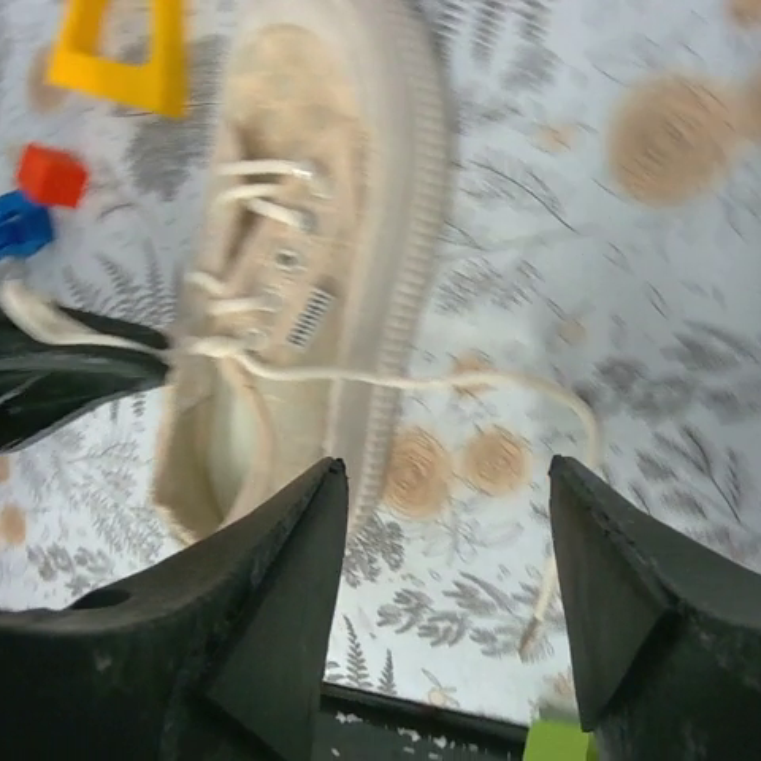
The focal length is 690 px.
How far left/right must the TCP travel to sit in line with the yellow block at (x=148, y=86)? left by 152 mm
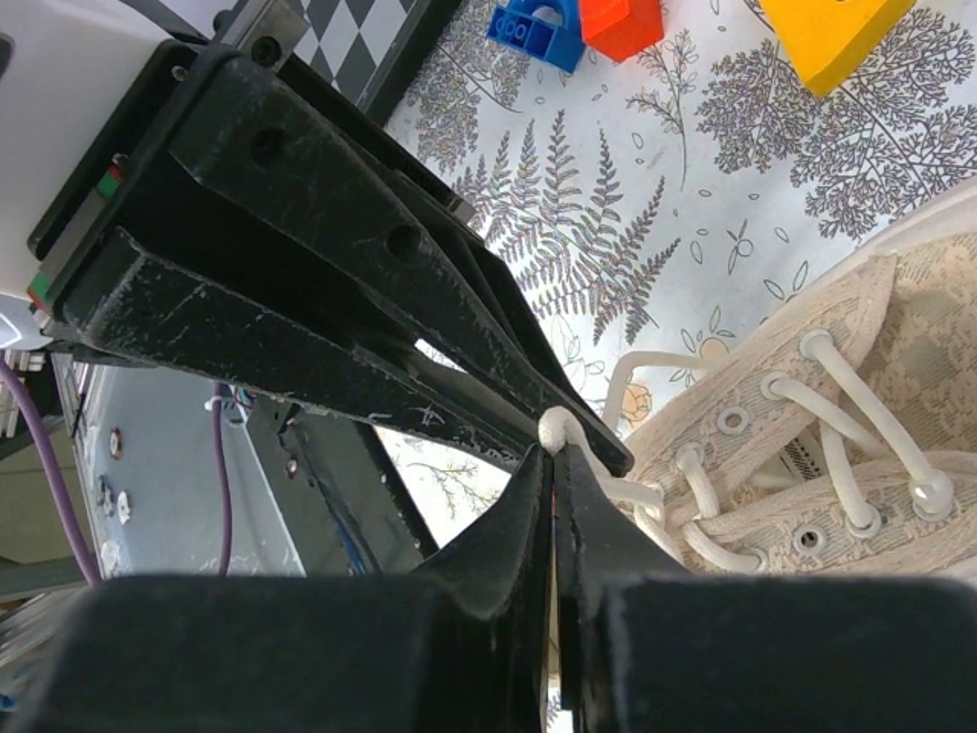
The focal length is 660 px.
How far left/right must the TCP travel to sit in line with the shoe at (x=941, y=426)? right by 105 mm
